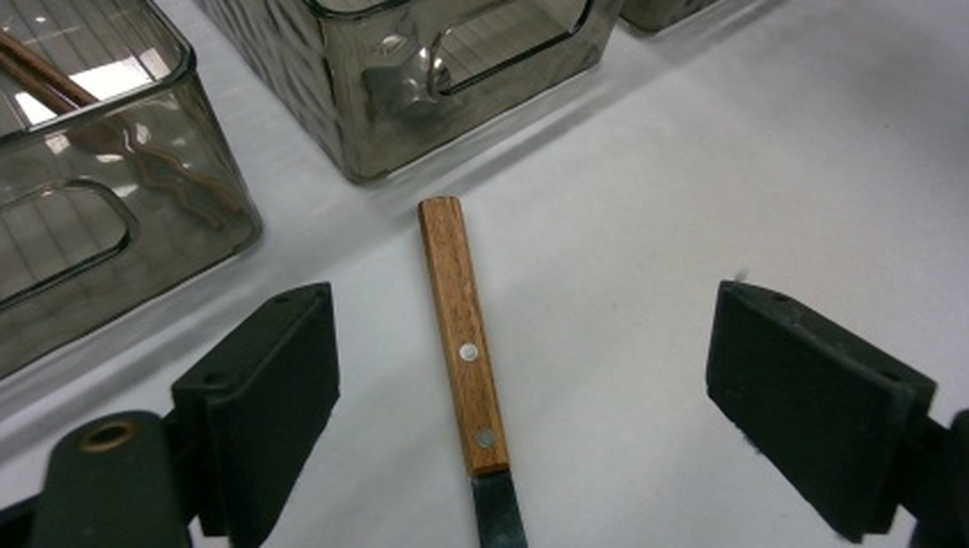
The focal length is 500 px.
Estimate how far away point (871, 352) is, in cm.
7.0
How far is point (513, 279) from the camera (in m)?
0.190
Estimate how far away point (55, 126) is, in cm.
10.7
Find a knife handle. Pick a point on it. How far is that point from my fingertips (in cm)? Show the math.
Where the fingertips would meet: pixel (526, 307), depth ~ 11.4 cm
Knife handle: pixel (439, 211), depth ~ 18.5 cm
Ahead = object depth - fingertip depth = 18.5 - 11.4 = 7.1 cm
Right of the fingertips ~ -2.6 cm
Down from the fingertips ~ -3.1 cm
Distance = sqrt(ahead**2 + right**2 + down**2) = sqrt(7.1**2 + (-2.6)**2 + (-3.1)**2) = 8.2 cm
